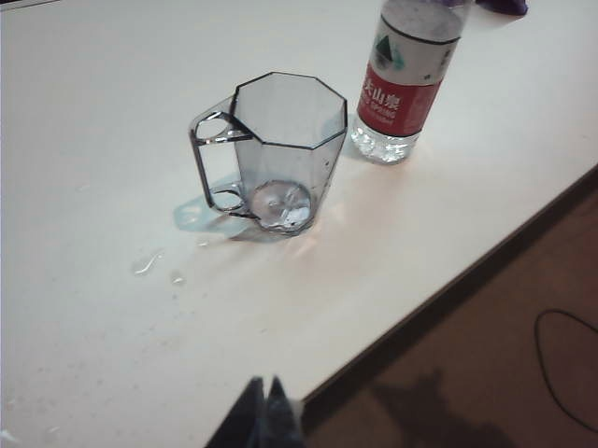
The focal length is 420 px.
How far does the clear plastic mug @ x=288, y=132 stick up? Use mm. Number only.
104
